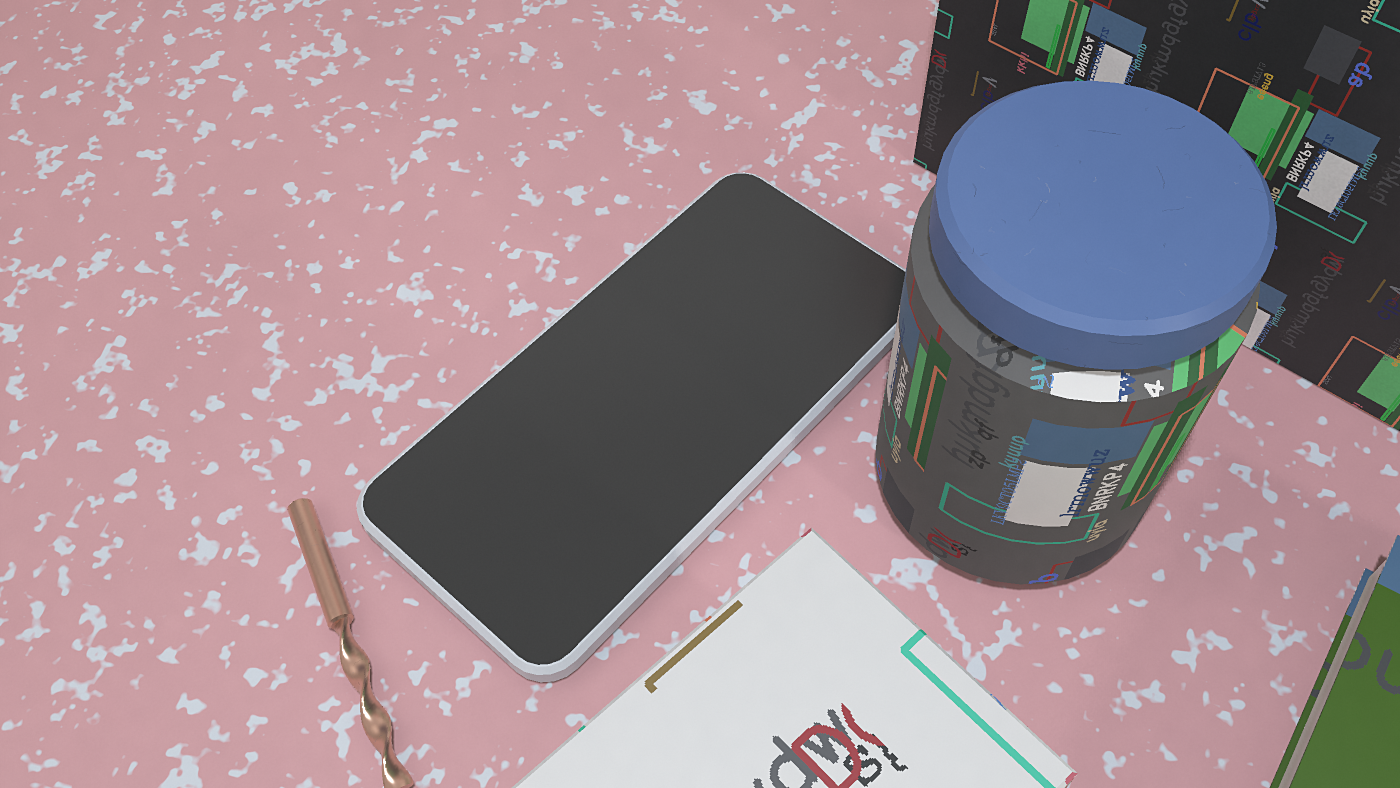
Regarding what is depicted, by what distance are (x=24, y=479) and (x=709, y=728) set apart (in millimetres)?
222

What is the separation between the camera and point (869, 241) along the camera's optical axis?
15.12 inches

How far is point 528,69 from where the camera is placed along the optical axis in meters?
0.43

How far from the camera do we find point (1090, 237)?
0.24 m

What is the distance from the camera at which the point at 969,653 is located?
0.31 m

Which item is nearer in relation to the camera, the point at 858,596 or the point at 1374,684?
the point at 858,596

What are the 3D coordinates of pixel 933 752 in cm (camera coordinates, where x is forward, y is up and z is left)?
(22.6, -6.3, -4.1)

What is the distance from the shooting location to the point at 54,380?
0.36 metres

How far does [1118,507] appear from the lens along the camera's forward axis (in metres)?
0.29

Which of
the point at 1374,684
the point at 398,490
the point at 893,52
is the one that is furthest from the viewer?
the point at 893,52

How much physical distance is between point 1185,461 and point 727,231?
0.466 feet

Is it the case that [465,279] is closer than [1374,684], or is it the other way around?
[1374,684]

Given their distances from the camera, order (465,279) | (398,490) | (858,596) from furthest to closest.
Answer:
1. (465,279)
2. (398,490)
3. (858,596)

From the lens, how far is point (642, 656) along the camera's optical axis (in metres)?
0.32

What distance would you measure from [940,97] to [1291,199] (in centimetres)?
10.2

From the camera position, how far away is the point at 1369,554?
0.33 meters

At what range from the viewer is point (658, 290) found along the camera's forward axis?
0.37 metres

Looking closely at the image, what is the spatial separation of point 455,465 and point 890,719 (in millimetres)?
151

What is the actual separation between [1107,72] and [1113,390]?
0.12 meters

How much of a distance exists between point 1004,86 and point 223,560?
24.4cm

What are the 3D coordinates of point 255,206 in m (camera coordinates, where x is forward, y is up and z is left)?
(0.398, 0.058, 0.138)

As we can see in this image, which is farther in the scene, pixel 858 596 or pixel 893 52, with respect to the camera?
pixel 893 52

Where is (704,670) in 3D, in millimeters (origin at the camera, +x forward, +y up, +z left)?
(236, -51, -1)
